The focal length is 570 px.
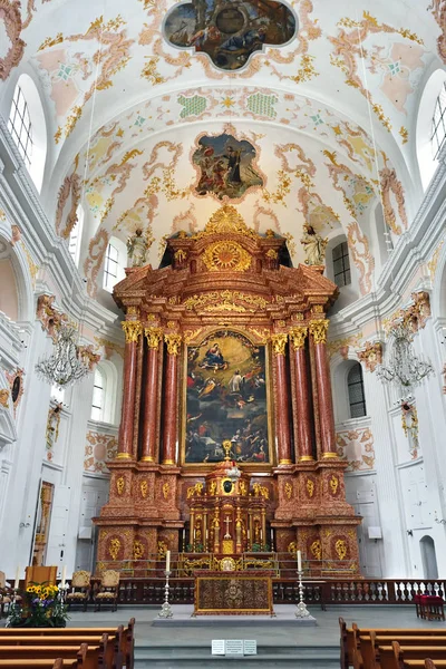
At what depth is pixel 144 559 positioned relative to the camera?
50.8ft

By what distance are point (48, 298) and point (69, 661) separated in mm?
10895

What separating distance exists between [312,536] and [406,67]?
12.3m

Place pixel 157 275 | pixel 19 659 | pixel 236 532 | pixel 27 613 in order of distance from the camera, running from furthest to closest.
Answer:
1. pixel 157 275
2. pixel 236 532
3. pixel 27 613
4. pixel 19 659

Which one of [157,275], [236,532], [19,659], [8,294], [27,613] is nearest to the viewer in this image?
[19,659]

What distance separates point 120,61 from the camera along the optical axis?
14641mm

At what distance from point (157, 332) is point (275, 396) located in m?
4.35

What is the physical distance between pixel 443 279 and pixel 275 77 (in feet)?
24.2

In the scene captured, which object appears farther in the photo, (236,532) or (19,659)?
(236,532)

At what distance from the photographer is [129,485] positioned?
16.3m

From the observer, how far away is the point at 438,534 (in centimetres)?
1264

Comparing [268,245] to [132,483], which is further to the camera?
[268,245]

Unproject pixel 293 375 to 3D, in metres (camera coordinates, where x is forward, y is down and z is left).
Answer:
(18.17, 1.29, -2.25)

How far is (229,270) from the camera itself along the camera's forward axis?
65.0ft

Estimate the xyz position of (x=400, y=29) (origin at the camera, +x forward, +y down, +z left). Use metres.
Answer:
(12.88, -6.88, -4.01)

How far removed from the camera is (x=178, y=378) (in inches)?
730

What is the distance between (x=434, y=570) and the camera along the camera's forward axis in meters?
14.0

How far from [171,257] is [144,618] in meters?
12.9

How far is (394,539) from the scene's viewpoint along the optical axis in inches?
604

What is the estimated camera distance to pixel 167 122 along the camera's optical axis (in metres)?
17.4

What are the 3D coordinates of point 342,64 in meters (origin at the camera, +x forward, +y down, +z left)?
(14.53, -6.88, -3.05)

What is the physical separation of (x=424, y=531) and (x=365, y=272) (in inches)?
314

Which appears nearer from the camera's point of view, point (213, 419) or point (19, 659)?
point (19, 659)
